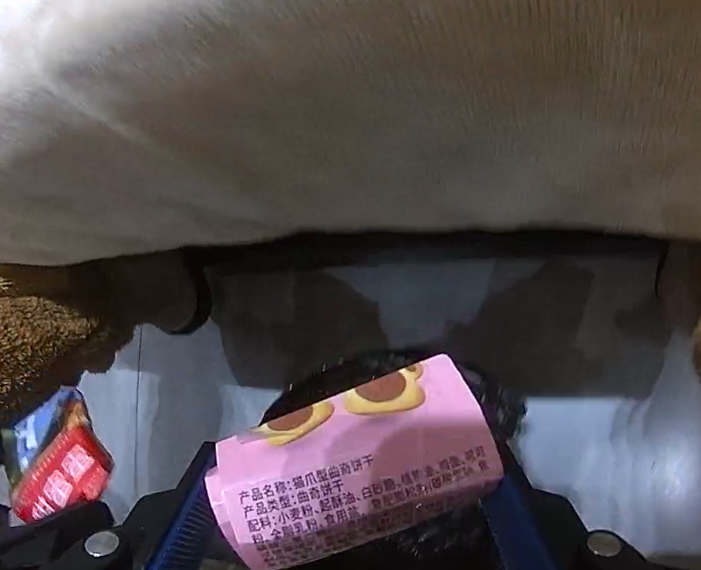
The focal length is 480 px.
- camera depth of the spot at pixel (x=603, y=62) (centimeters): 9.8
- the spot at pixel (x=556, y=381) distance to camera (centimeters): 45.3
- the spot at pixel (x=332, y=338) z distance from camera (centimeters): 56.1
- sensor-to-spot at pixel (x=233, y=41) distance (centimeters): 10.7
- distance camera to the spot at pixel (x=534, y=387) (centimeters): 46.1
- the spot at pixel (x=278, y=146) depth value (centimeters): 15.4
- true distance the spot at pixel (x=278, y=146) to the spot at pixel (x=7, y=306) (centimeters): 29.6
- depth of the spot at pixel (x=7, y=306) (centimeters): 30.6
